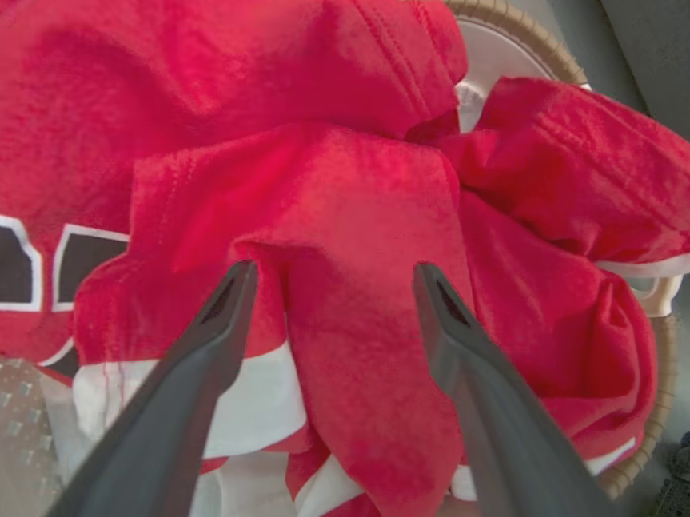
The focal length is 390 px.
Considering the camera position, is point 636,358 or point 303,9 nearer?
point 303,9

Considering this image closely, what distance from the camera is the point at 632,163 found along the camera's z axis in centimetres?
15.3

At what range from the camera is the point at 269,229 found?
0.13 metres

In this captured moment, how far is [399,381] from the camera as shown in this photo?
15.1cm

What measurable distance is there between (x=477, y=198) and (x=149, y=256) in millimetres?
151

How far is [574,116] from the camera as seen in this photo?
6.12 inches

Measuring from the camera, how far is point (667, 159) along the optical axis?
0.488ft

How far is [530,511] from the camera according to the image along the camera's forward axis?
5.5 cm

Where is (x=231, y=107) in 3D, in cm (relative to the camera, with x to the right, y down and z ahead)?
(-3.9, -5.3, 13.2)

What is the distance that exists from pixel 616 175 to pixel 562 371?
0.09m

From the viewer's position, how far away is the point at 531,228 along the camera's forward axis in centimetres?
18.8

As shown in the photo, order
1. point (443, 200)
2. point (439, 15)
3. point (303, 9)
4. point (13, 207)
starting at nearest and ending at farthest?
1. point (13, 207)
2. point (303, 9)
3. point (439, 15)
4. point (443, 200)

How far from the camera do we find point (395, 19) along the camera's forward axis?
0.14 meters

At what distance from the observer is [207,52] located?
0.402ft

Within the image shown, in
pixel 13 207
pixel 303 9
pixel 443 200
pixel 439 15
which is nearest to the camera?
pixel 13 207

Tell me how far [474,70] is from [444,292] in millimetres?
157

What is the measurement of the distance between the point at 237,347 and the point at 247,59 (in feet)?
0.31

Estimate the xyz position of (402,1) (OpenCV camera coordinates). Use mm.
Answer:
(22, -98, 147)

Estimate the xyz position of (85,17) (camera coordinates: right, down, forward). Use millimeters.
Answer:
(-72, -67, 102)

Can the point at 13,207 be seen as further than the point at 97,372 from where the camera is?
No

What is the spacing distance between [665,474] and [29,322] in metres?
0.53

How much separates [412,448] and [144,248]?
0.12 metres

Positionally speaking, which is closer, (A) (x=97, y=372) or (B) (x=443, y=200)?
(A) (x=97, y=372)
